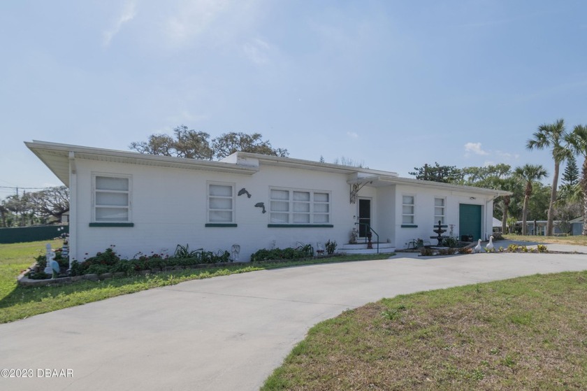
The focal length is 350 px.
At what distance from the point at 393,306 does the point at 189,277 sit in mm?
5152

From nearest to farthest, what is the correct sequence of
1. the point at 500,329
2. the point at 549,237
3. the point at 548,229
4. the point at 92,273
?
the point at 500,329 < the point at 92,273 < the point at 549,237 < the point at 548,229

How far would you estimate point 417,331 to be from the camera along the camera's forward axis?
15.1ft

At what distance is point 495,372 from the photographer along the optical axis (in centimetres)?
364

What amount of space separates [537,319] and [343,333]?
9.73 ft

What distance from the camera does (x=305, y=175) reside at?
14062 millimetres

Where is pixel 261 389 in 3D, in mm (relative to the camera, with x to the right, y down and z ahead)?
(-295, 1796, 3287)

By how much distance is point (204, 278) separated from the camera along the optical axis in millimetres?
8688

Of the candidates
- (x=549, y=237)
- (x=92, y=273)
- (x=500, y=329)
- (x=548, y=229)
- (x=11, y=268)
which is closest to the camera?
(x=500, y=329)

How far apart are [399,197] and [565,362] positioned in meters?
11.9

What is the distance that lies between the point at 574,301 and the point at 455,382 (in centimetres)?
433

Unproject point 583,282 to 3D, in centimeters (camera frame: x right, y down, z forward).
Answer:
(632, 189, 772)

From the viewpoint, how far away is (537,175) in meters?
30.3

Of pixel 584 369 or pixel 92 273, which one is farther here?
pixel 92 273

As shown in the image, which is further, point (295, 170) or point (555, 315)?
point (295, 170)

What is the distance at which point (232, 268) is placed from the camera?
10117 mm

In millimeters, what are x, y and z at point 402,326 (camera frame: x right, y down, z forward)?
(1468, 1754, 4754)

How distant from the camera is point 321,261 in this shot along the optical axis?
1167 cm

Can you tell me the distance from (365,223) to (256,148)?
69.0ft

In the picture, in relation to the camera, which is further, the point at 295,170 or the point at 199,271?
the point at 295,170

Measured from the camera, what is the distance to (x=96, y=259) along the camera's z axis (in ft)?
30.9

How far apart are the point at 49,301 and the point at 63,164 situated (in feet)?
19.2

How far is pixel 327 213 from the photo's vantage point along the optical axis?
14.6 m
